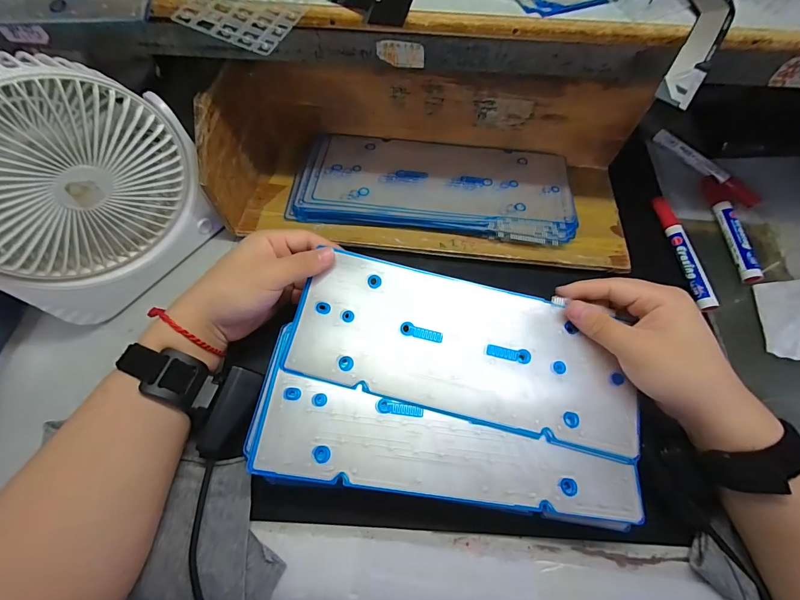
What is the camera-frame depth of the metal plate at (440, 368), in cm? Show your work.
Opposite edges: (299, 305), (637, 395)
True size across the line of sight: about 28.9 cm
Size in pixels = sqrt((637 - 299)^2 + (395 - 305)^2) = 350 px
Focal length: about 350 px
Distance = focal length * true size / size in pixels = 350 * 28.9 / 350 = 28.9 cm
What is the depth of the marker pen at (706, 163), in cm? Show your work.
Opposite edges: (657, 132), (756, 204)
True size across the line of sight: about 15.1 cm
Size in pixels = sqrt((756 - 657)^2 + (204 - 132)^2) = 122 px
Distance = focal length * true size / size in pixels = 350 * 15.1 / 122 = 43.3 cm
